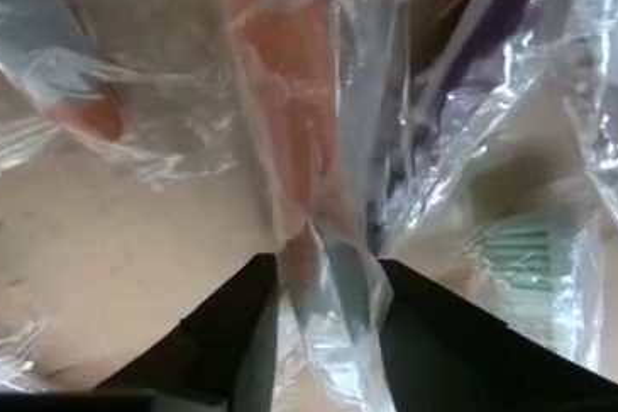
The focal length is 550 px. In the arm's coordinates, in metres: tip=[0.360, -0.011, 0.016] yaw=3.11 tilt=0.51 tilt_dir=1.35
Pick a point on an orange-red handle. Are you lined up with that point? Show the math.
Orange-red handle: pixel (281, 26)
Spot straight below the gripper: (328, 278)
Gap right in the image ≈ -0.010 m
Gap up in the image ≈ 0.055 m
Image right, in the arm's axes = (cos(yaw), sin(yaw)) = (cos(3.11), sin(3.11)) = (-1.000, 0.032)
Image up, in the arm's axes = (-sin(yaw), cos(yaw)) = (-0.032, -1.000)
Move = gap right * image right + gap up * image up = -0.010 * (-1.000, 0.032) + 0.055 * (-0.032, -1.000) = (0.008, -0.055) m
Goal = tip + move = (0.360, -0.011) + (0.008, -0.055) = (0.368, -0.066) m
Distance to move = sqrt(0.008^2 + (-0.055)^2) = 0.056 m
Lined up (within 0.02 m)? 0.056 >= 0.02, so no
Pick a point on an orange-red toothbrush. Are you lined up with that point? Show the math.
Orange-red toothbrush: pixel (295, 90)
Spot straight below the gripper: (328, 278)
Gap right in the image ≈ -0.008 m
Gap up in the image ≈ 0.046 m
Image right, in the arm's axes = (cos(yaw), sin(yaw)) = (cos(3.11), sin(3.11)) = (-1.000, 0.032)
Image up, in the arm's axes = (-sin(yaw), cos(yaw)) = (-0.032, -1.000)
Move = gap right * image right + gap up * image up = -0.008 * (-1.000, 0.032) + 0.046 * (-0.032, -1.000) = (0.007, -0.046) m
Goal = tip + move = (0.360, -0.011) + (0.007, -0.046) = (0.367, -0.057) m
Distance to move = sqrt(0.007^2 + (-0.046)^2) = 0.047 m
Lined up (within 0.02 m)? 0.047 >= 0.02, so no
